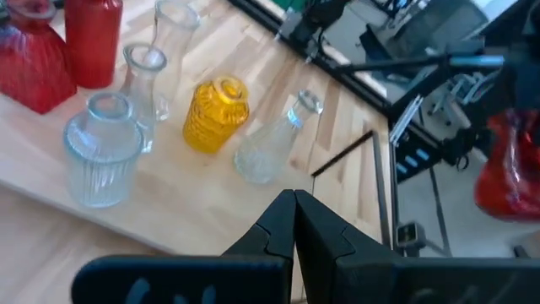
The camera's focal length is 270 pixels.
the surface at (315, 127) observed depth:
62.4 cm
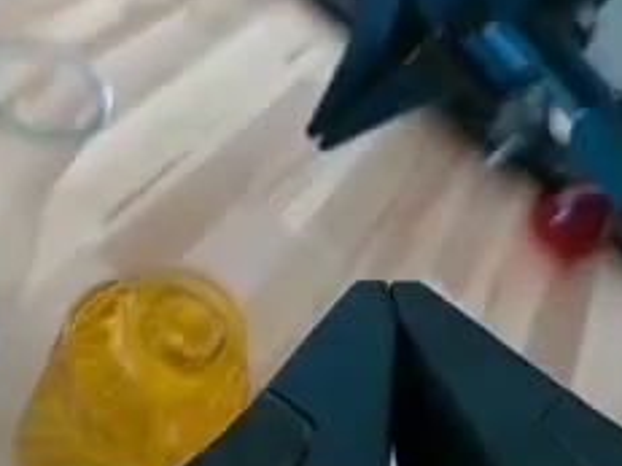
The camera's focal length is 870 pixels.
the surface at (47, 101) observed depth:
26.5 cm
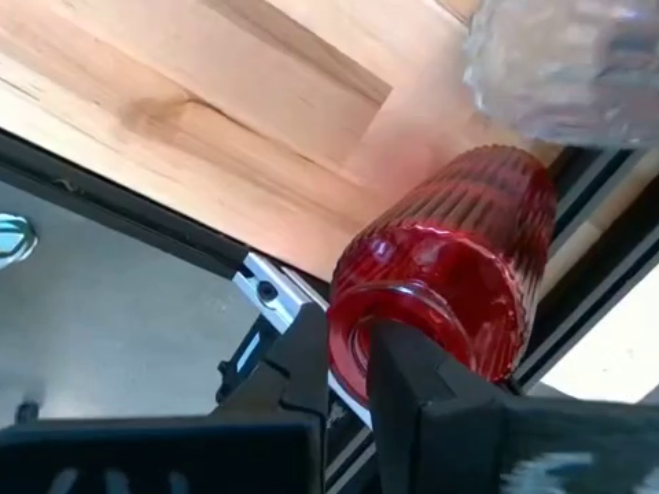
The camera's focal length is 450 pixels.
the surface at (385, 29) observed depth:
17.9 cm
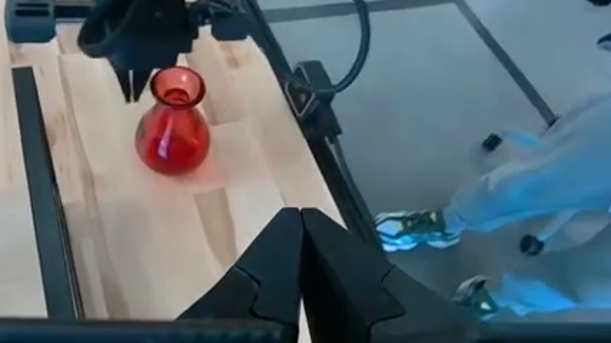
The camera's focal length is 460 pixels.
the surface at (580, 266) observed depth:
105.2 cm
